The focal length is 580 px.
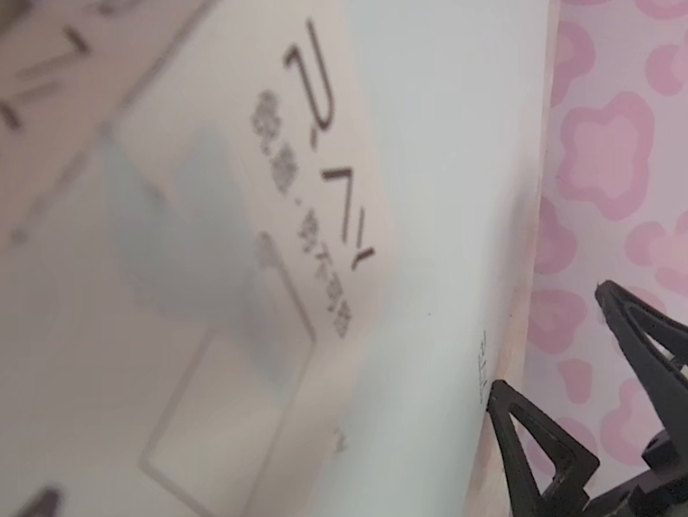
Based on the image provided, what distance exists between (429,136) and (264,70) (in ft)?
0.275

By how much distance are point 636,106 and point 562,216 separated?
0.096 meters

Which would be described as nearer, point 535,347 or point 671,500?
point 671,500

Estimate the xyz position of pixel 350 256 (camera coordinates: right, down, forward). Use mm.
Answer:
(2, 0, 105)

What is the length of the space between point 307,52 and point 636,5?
446 millimetres

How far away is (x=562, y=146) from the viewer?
46.0cm

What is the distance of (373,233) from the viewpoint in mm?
115

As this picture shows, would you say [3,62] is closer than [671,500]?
Yes

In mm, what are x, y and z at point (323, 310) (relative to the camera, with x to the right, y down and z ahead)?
(-3, 8, 97)

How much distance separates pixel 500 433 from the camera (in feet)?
0.906

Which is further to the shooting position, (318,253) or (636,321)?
(636,321)

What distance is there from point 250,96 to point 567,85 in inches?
17.34

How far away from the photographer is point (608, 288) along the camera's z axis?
230 millimetres

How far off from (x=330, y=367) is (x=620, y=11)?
443mm

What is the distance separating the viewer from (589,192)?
0.453m

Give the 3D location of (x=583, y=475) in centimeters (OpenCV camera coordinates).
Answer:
(12.5, 10.7, 27.8)

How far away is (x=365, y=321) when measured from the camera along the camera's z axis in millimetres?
117

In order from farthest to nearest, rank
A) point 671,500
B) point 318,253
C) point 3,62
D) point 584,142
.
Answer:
point 584,142
point 671,500
point 318,253
point 3,62

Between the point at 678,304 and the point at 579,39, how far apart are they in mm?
210

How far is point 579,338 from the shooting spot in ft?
1.508

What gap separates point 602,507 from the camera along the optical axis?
0.775ft

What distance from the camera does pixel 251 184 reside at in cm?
7.4

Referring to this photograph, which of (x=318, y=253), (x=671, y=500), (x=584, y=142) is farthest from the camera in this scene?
(x=584, y=142)
